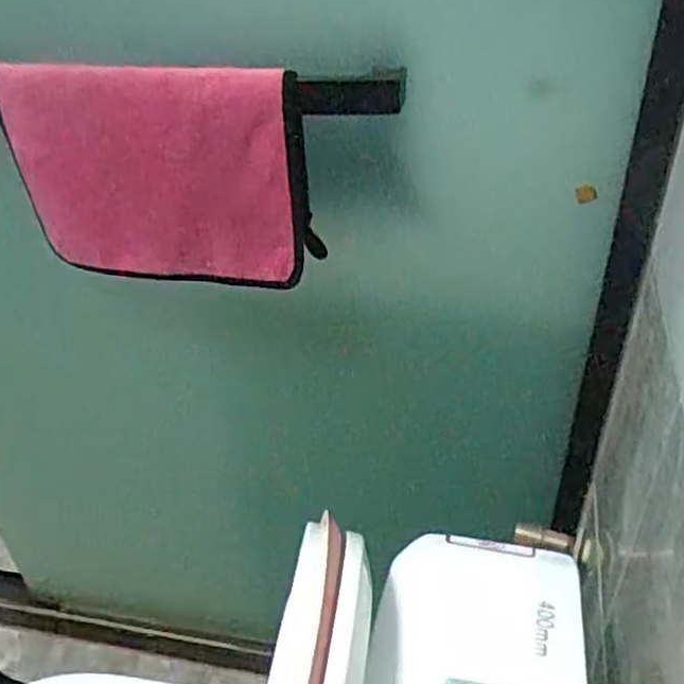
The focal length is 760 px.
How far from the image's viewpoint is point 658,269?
2.219 feet

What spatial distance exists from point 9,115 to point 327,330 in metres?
0.357

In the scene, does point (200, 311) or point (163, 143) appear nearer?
point (163, 143)

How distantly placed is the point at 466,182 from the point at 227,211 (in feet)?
0.742

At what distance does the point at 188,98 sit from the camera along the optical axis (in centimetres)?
66.2

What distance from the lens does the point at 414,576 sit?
0.579 m

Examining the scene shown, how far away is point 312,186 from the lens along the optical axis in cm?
70.5

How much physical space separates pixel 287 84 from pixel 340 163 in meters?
0.084

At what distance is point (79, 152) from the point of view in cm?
69.3

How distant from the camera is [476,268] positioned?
2.523 feet

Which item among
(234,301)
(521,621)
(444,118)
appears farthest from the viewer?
(234,301)

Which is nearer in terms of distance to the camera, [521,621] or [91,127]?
[521,621]

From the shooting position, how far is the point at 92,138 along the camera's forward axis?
27.08 inches

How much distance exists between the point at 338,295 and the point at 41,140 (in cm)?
31.2

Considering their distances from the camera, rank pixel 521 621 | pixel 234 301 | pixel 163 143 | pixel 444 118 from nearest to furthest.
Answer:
pixel 521 621 → pixel 444 118 → pixel 163 143 → pixel 234 301

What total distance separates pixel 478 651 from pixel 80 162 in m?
0.536

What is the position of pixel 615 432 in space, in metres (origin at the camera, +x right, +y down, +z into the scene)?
(0.270, 0.089, 0.751)

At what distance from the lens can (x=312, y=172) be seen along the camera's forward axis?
698 millimetres

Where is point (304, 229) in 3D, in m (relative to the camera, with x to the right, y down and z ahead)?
(-0.036, -0.110, 0.744)

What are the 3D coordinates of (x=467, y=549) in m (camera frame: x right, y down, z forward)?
(0.098, 0.164, 0.596)

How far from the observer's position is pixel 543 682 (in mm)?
503

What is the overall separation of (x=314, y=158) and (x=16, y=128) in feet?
0.869

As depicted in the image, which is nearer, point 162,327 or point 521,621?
point 521,621
